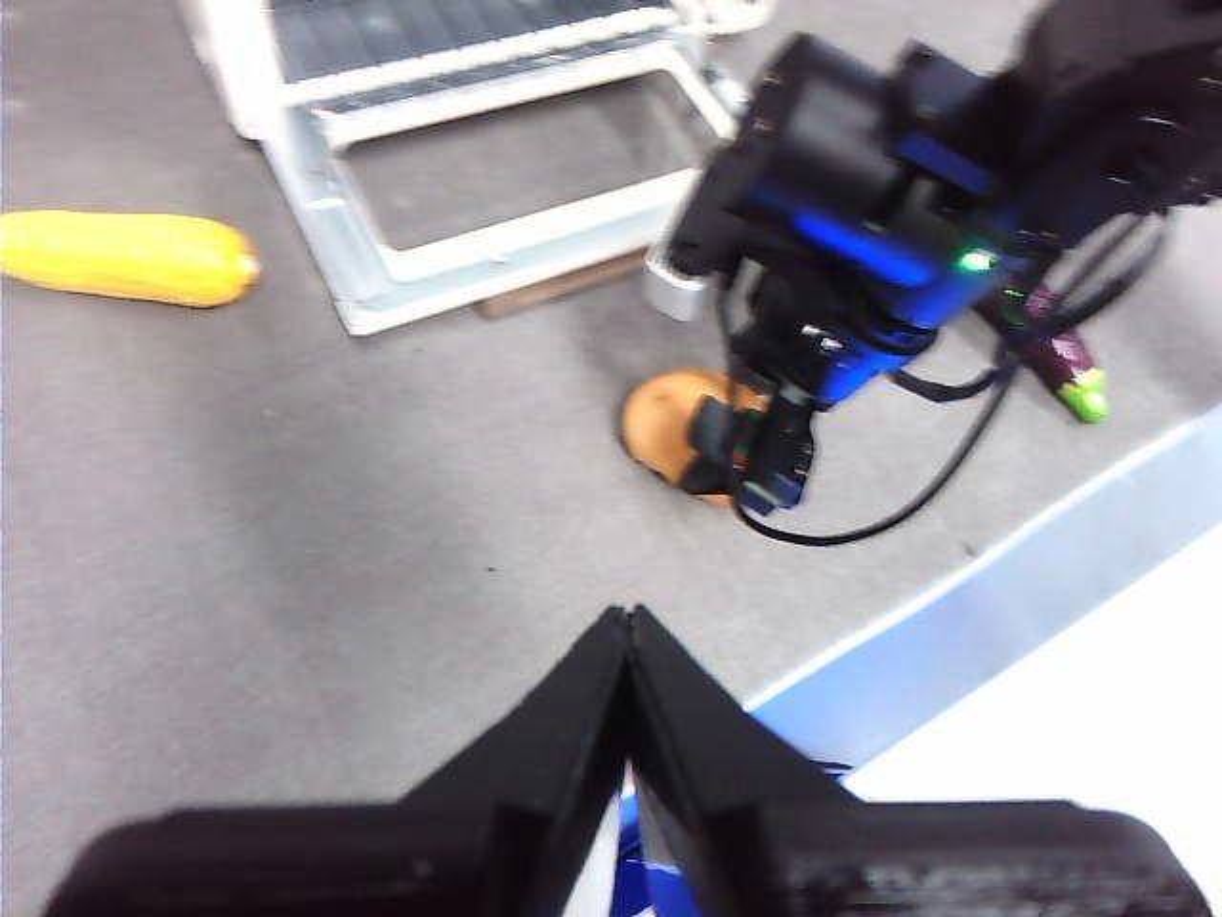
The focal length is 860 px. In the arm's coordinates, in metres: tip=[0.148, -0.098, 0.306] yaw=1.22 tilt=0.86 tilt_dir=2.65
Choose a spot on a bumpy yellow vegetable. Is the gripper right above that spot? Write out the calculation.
Bumpy yellow vegetable: at (134, 256)
Where the gripper would land: (523, 847)
Gap right in the image ≈ -0.210 m
Gap up in the image ≈ 0.267 m
Image right, in the arm's axes = (cos(yaw), sin(yaw)) = (cos(1.22), sin(1.22)) = (0.344, 0.939)
Image up, in the arm's axes = (-sin(yaw), cos(yaw)) = (-0.939, 0.344)
Move = gap right × image right + gap up × image up = -0.210 × (0.344, 0.939) + 0.267 × (-0.939, 0.344) = (-0.323, -0.105) m
New position = tip + move = (0.148, -0.098) + (-0.323, -0.105) = (-0.175, -0.203) m
Length of the move = √((-0.323)² + (-0.105)²) = 0.340 m
Lined up (within 0.02 m)? 0.340 ≥ 0.02, so no
